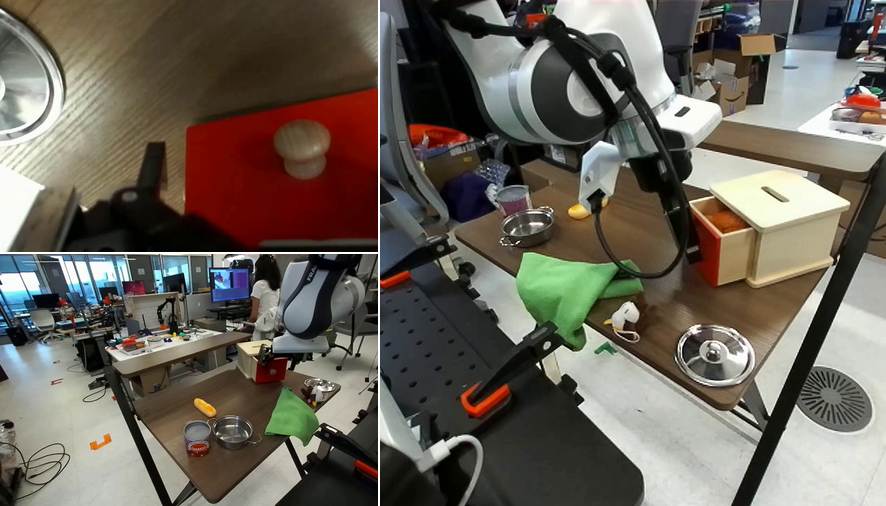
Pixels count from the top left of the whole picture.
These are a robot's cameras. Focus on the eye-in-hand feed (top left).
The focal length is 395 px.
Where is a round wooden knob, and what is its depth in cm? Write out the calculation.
Pixel: (302, 146)
Opposite edges: (302, 119), (302, 180)
Apparent span = 180 - 119 = 61 px
Physical span ≈ 2.7 cm
Distance from the camera = focal length × physical span / apparent span = 395 × 2.7 / 61 = 17.5 cm
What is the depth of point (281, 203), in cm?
16.9
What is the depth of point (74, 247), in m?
0.105
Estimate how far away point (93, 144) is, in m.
0.247
